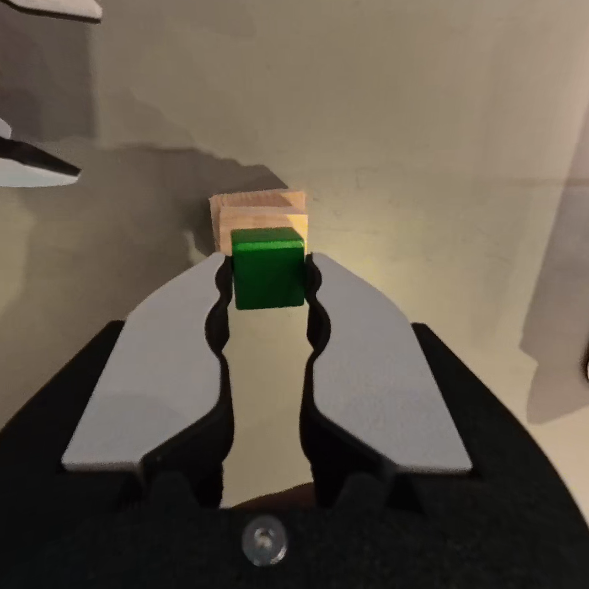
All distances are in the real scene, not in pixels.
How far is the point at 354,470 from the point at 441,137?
9.49 inches

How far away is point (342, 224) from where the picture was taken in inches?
10.12

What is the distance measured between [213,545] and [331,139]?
0.234 metres

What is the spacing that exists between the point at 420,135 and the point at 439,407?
221mm

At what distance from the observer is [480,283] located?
11.36 inches

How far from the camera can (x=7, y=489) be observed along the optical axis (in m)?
0.056

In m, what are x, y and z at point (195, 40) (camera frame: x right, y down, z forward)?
(-0.058, -0.149, 0.208)

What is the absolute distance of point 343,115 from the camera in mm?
235

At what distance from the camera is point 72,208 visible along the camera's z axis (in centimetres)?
22.4

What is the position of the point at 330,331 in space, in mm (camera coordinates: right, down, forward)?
(9, 9, 92)

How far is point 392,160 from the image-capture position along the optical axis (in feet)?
0.816

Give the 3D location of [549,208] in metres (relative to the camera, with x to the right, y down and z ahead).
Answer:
(0.183, -0.063, 0.278)

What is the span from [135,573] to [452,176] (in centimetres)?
27.5

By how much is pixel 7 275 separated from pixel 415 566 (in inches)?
10.92

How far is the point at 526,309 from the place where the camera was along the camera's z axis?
0.302 m

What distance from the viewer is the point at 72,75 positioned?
202mm

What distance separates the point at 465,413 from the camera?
74 mm
